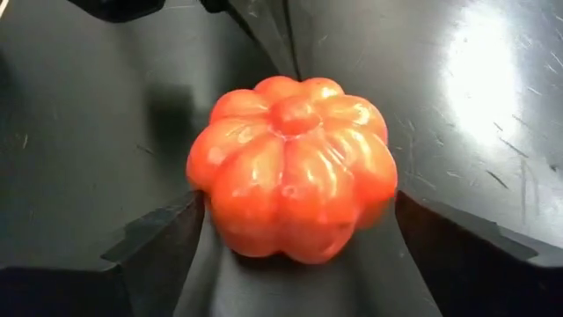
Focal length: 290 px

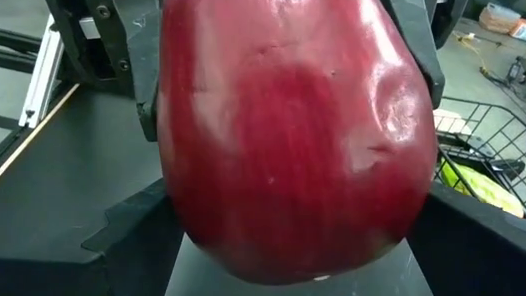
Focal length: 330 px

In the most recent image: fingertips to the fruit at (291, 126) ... left: 0.01 metres, then up: 0.03 metres, then back: 0.03 metres
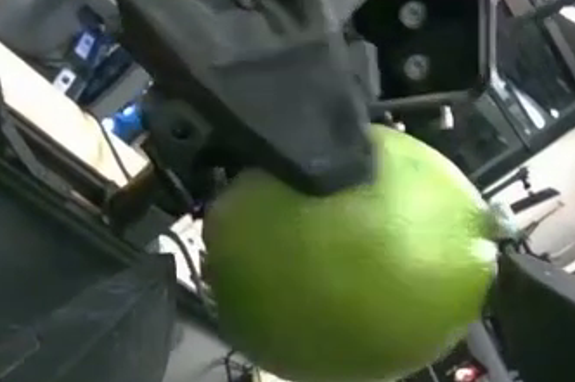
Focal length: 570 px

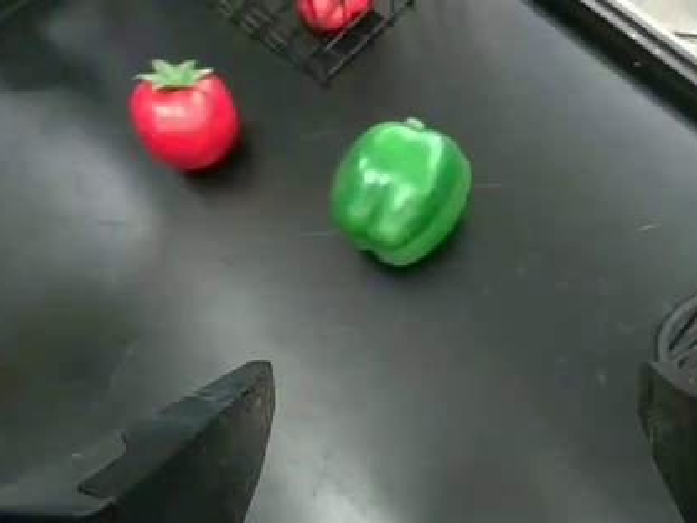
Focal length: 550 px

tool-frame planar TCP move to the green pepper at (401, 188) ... left: 0.02 metres, then up: 0.00 metres
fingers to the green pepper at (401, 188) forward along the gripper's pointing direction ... 0.23 metres
